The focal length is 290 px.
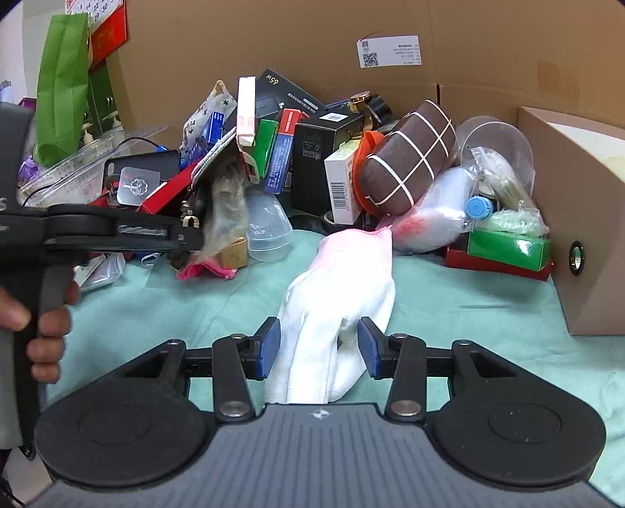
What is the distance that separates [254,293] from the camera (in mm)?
237

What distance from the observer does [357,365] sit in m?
0.142

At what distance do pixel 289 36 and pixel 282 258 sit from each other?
31.8 centimetres

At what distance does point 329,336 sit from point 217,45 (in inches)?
18.67

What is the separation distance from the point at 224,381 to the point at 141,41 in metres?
0.651

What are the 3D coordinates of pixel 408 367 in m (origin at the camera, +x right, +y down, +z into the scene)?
(0.024, 0.032, 0.075)

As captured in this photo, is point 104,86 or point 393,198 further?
point 104,86

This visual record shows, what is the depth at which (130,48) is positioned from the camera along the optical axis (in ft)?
1.290

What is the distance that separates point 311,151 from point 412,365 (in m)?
0.249

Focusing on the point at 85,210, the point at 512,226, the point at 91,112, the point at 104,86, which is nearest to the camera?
the point at 85,210

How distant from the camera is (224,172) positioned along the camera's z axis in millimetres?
250

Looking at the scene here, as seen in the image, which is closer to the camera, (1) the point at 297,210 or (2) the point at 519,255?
(2) the point at 519,255

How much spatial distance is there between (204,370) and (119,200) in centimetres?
32.0

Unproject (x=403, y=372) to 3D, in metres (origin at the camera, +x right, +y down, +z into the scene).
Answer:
(0.022, 0.032, 0.072)

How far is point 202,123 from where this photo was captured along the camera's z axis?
0.387 m

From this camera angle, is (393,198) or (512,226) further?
(393,198)

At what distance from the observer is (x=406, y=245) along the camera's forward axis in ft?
0.833

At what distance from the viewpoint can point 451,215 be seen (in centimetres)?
21.6

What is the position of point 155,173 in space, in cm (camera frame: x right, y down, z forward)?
(-22.9, -11.1, 34.0)

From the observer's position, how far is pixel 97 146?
0.521m

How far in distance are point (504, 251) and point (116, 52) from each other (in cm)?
78.0

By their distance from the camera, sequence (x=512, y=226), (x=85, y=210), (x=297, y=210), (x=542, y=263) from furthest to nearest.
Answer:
(x=297, y=210) > (x=512, y=226) > (x=542, y=263) > (x=85, y=210)

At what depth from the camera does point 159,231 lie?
0.511 ft
